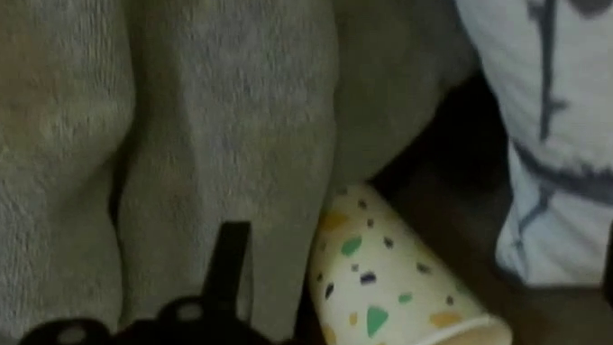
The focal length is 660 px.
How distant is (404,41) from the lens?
32.0 centimetres

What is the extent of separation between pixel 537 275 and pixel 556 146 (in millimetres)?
94

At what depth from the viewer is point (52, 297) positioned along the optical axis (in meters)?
0.262

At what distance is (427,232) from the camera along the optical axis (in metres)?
0.406

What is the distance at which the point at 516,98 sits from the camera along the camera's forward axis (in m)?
0.260

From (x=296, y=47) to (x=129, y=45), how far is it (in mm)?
74

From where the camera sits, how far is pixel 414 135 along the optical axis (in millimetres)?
346

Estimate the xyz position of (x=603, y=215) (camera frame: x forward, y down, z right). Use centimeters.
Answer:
(26.8, 1.7, 12.0)

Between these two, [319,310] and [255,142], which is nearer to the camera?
[255,142]

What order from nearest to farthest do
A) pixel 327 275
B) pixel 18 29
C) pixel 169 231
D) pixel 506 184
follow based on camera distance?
1. pixel 18 29
2. pixel 169 231
3. pixel 327 275
4. pixel 506 184

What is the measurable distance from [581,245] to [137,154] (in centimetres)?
20.4

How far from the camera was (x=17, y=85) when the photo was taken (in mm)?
271

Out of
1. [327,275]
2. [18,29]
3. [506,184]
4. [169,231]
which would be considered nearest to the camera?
[18,29]

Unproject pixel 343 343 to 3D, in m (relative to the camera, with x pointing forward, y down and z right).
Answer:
(0.318, 0.082, 0.017)

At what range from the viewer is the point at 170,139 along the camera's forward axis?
0.978 feet

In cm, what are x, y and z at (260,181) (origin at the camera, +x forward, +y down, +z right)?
(28.8, 0.4, -2.0)

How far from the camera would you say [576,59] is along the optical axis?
220 mm

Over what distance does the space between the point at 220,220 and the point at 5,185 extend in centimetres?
8.8

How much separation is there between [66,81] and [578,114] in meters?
0.202

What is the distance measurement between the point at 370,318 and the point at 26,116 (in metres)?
0.176

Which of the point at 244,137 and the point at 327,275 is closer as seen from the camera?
the point at 244,137

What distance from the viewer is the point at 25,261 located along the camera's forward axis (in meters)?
0.260

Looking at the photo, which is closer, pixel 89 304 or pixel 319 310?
pixel 89 304
